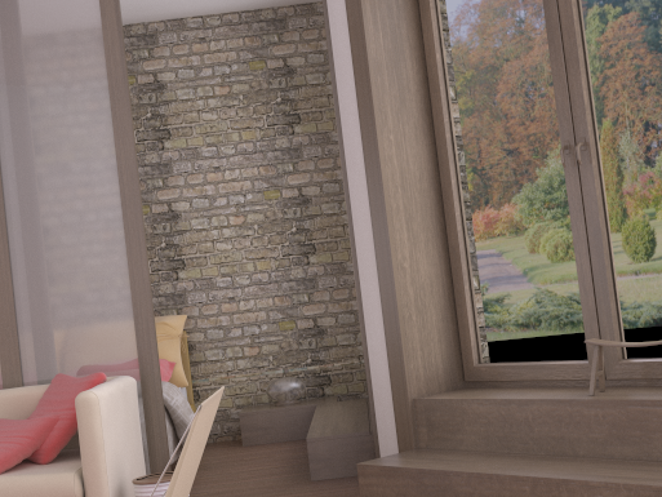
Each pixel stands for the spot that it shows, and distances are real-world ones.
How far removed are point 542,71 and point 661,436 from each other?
1.78m

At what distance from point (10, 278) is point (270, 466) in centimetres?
215

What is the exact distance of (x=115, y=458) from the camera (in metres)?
5.02

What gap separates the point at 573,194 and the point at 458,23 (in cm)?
111

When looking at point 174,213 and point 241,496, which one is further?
point 174,213

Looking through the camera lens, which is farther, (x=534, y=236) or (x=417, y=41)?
(x=417, y=41)

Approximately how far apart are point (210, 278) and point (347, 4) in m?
3.48

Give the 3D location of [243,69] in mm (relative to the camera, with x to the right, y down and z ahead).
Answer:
(-671, -1374, 8750)

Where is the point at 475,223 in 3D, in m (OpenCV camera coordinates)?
(0.72, -0.12, 5.68)

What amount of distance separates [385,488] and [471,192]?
59.8 inches

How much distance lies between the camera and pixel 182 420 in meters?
7.22

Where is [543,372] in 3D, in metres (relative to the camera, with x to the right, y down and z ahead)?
(1.00, 0.58, 5.38)

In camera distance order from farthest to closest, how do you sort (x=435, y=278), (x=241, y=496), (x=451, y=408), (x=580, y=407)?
(x=241, y=496)
(x=435, y=278)
(x=451, y=408)
(x=580, y=407)

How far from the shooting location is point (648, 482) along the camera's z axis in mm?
4114

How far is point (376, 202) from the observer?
5647mm

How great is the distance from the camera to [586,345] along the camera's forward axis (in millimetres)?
5178

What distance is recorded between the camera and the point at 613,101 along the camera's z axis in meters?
4.99

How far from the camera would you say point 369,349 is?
19.1 ft

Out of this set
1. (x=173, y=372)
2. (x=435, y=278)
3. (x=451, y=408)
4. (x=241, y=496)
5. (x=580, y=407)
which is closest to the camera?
(x=580, y=407)

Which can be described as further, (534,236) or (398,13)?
(398,13)

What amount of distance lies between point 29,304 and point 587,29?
308cm

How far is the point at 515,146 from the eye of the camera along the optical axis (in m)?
5.44

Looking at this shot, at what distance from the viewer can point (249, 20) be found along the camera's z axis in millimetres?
8758
